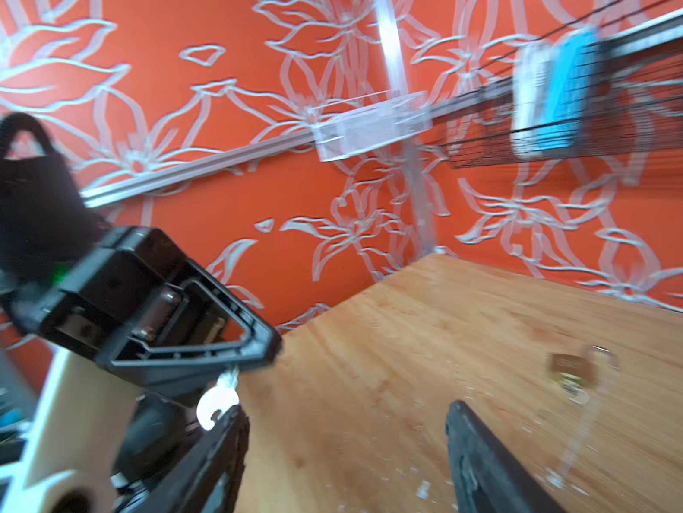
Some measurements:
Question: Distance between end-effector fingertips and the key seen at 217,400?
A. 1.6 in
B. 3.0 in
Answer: B

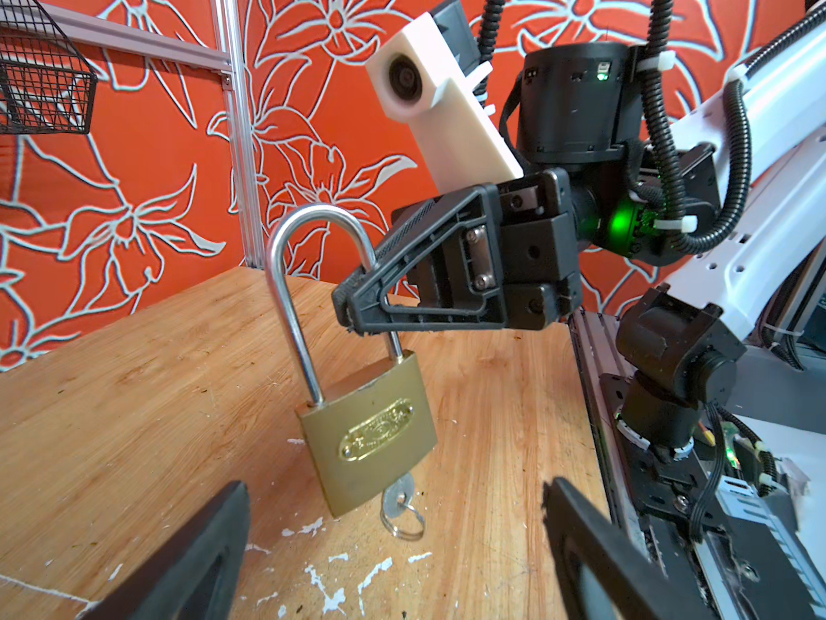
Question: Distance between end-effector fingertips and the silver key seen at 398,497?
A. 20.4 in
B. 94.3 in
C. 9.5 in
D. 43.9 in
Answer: C

